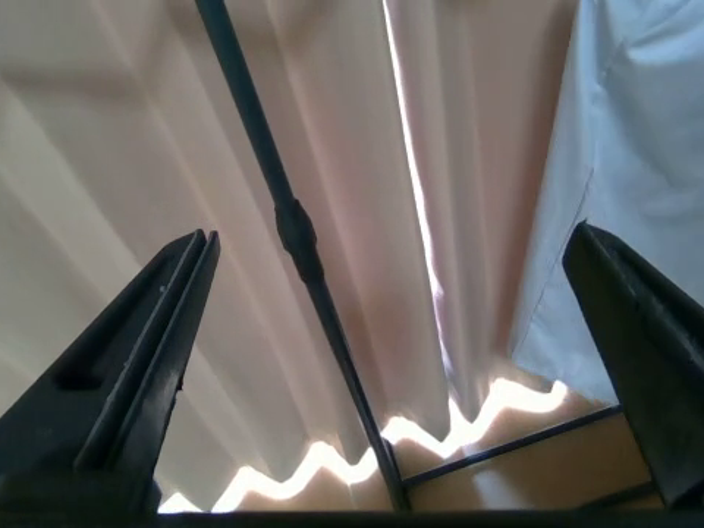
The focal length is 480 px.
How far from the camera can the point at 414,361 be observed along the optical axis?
0.93m

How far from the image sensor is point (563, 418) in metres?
1.07

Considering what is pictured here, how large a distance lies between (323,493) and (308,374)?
0.39 meters

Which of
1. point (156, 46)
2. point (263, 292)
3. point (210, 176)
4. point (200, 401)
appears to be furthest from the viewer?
point (200, 401)

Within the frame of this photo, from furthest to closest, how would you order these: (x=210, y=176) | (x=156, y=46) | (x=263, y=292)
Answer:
1. (x=263, y=292)
2. (x=210, y=176)
3. (x=156, y=46)

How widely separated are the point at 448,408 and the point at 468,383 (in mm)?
87

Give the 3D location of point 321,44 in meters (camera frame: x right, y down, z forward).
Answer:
(-0.034, -0.241, 0.524)

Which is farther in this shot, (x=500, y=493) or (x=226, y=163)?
(x=500, y=493)

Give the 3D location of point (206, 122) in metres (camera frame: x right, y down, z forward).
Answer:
(-0.162, -0.156, 0.526)

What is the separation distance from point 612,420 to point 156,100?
1083mm

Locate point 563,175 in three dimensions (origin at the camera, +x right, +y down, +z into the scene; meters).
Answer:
(0.247, -0.104, 0.559)

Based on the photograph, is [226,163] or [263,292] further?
[263,292]

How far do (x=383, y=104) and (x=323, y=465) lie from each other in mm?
890

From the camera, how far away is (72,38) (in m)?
0.47

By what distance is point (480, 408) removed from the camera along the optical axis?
1.10 metres

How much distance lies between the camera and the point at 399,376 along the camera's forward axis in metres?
0.99

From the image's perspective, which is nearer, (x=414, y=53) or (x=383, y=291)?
(x=414, y=53)

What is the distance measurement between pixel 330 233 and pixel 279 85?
0.794 feet

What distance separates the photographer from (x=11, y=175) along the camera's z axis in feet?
1.79

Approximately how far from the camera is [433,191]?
2.160ft

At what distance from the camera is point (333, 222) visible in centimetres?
72.5

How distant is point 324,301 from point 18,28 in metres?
0.39

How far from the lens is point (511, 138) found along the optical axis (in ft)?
2.20
